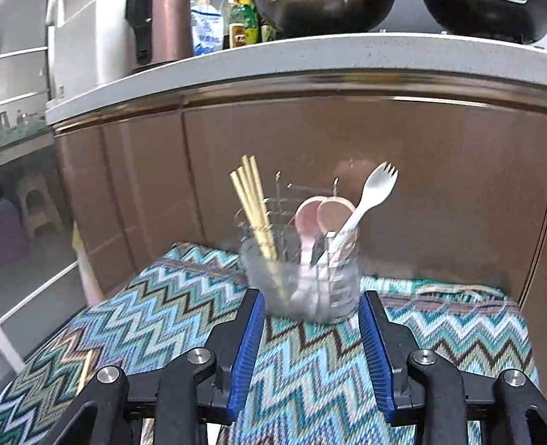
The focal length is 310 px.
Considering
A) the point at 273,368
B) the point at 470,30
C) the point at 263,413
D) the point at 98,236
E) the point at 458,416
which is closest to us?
the point at 458,416

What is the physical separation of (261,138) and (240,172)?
77 mm

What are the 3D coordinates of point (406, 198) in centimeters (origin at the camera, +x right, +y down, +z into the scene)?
(17.5, -3.1, 37.8)

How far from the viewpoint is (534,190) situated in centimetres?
29.0

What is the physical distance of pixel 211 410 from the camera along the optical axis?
0.065 m

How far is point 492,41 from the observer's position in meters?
0.243

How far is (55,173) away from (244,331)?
1.173m

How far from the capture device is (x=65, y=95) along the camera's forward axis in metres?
0.609

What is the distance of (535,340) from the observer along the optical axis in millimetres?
366

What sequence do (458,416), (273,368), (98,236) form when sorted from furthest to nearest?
(98,236) > (273,368) > (458,416)

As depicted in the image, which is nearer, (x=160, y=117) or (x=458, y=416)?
(x=458, y=416)

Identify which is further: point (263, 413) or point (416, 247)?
point (416, 247)

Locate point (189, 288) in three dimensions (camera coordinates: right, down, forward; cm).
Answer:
(-13.2, 10.1, 46.1)

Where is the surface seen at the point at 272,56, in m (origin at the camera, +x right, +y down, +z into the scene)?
(-0.007, -0.217, 0.364)

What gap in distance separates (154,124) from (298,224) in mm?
339

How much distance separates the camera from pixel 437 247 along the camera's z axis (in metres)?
0.388

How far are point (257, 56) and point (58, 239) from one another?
1035mm

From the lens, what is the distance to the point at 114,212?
67.6cm

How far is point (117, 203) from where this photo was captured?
25.85 inches

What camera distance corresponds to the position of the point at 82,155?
655 mm

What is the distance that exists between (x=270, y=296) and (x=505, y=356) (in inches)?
11.63

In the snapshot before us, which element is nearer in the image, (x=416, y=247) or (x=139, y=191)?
(x=416, y=247)

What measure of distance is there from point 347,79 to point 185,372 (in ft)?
1.193
